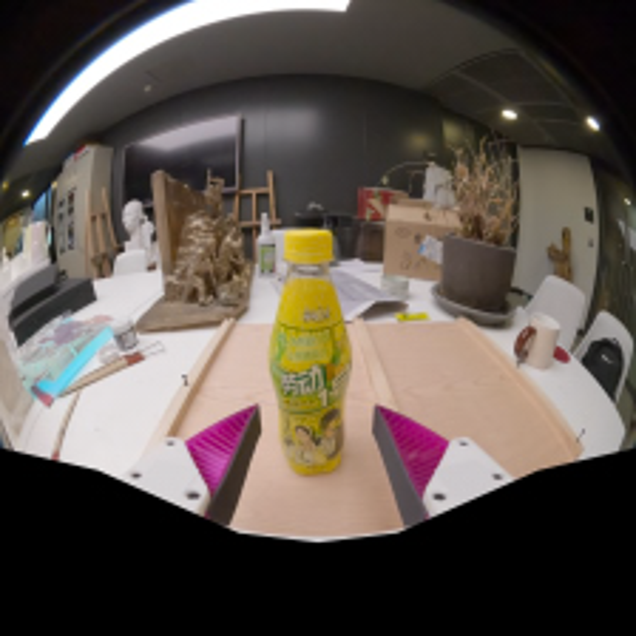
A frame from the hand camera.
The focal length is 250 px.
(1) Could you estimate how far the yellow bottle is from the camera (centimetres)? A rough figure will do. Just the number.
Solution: 16
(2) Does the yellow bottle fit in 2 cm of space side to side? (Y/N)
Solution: N
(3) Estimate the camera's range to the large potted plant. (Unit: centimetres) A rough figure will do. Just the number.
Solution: 50
